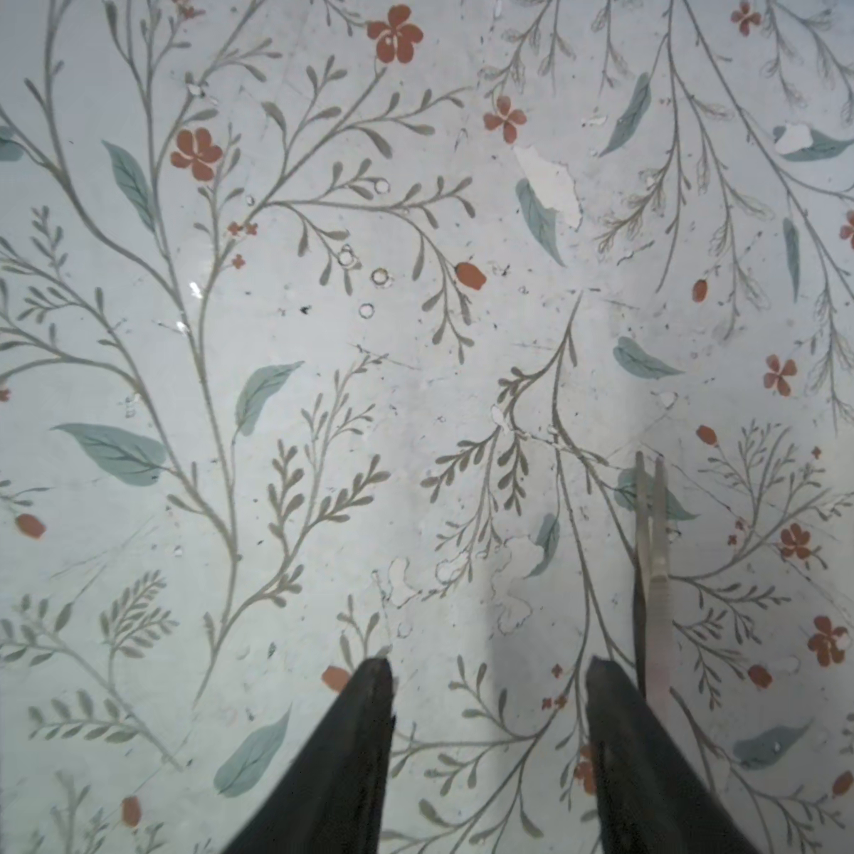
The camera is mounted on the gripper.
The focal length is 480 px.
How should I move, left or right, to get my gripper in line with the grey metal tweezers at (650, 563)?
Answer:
right
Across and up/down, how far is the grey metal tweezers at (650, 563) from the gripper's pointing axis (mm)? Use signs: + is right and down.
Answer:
58, 32
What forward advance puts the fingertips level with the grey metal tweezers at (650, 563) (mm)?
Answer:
67
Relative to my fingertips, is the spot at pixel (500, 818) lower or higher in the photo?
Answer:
lower
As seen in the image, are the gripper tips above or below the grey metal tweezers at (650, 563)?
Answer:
below
